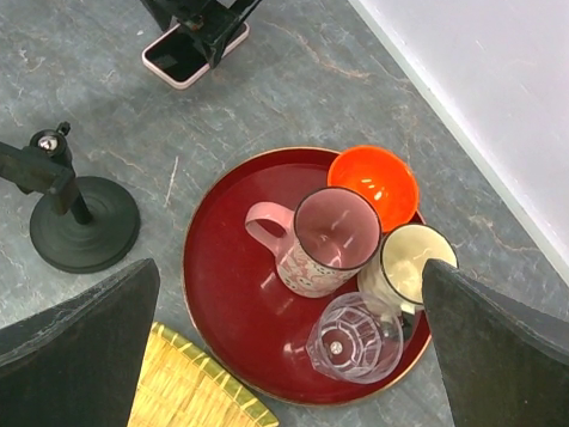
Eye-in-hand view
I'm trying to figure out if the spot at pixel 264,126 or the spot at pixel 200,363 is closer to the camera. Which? The spot at pixel 200,363
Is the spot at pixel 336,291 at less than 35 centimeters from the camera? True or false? False
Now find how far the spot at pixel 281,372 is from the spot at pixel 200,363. Approx. 9.0 centimeters
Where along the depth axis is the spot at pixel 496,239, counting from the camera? Approx. 61.7 centimeters
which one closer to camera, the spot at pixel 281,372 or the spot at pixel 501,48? The spot at pixel 281,372
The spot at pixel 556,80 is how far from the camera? Approx. 54.5 centimeters
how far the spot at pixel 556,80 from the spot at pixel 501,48 Approx. 8.3 centimeters
